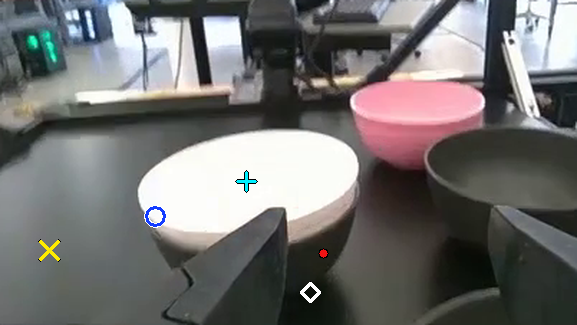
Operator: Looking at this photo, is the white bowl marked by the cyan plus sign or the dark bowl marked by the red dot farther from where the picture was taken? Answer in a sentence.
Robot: It's the white bowl.
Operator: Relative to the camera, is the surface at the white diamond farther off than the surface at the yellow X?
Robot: Nope
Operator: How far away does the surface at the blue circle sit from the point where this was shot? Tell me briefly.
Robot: Depth: 30.2 cm.
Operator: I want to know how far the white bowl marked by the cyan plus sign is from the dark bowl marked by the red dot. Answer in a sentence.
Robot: I get 9.8 cm.
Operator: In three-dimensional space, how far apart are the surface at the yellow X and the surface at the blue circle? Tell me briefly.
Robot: Estimated: 20.1 cm.
